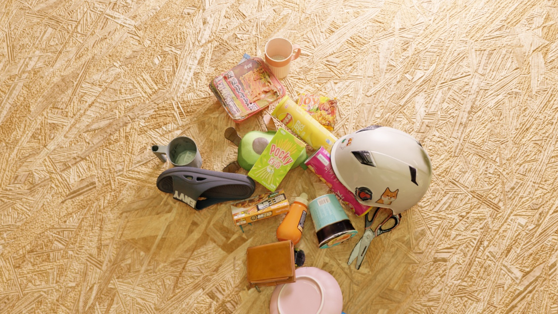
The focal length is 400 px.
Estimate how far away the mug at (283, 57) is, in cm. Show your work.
Edge pixels: (282, 38), (282, 78)
Actual size ≈ 12.4 cm
Size in pixels = 78 - 38 = 40 px
Depth = focal length × actual size / size in pixels = 400 × 12.4 / 40 = 124.0 cm
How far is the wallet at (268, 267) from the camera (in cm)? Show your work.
Edge pixels: (246, 264), (295, 264)
Actual size ≈ 12.4 cm
Size in pixels = 295 - 246 = 49 px
Depth = focal length × actual size / size in pixels = 400 × 12.4 / 49 = 101.2 cm
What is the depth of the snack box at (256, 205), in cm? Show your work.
Edge pixels: (232, 215), (287, 199)
Actual size ≈ 15.6 cm
Size in pixels = √((287 - 232)² + (215 - 199)²) = 57 px
Depth = focal length × actual size / size in pixels = 400 × 15.6 / 57 = 109.5 cm
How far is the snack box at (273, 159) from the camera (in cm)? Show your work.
Edge pixels: (294, 135), (260, 184)
Actual size ≈ 15.7 cm
Size in pixels = √((294 - 260)² + (184 - 135)²) = 60 px
Depth = focal length × actual size / size in pixels = 400 × 15.7 / 60 = 104.7 cm
